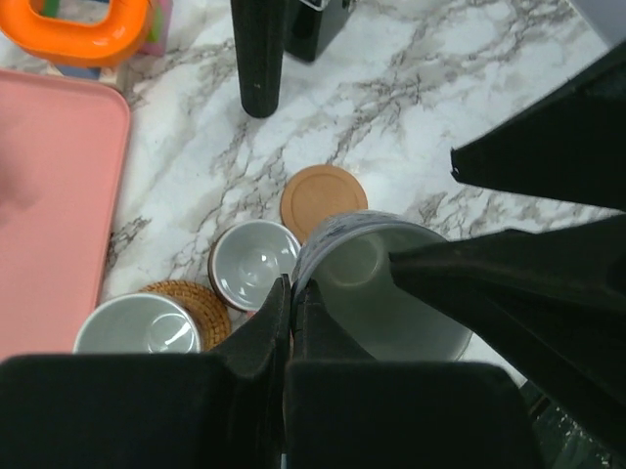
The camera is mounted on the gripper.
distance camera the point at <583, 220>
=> 43.8 centimeters
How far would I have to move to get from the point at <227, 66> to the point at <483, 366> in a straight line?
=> 43.0 centimeters
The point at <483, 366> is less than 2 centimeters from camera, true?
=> no
